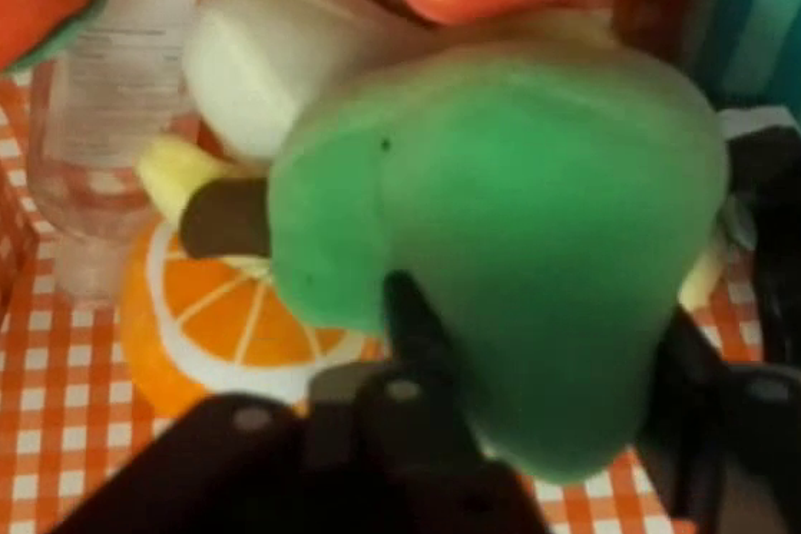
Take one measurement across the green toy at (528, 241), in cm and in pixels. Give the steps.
Real size ~ 7.0 cm
Edge pixels: (280, 146), (678, 300)
Apparent size = sqrt((678 - 280)**2 + (300 - 146)**2) = 427 px
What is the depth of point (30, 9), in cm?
18.2
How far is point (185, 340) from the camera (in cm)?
21.9
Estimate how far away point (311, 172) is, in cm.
17.5
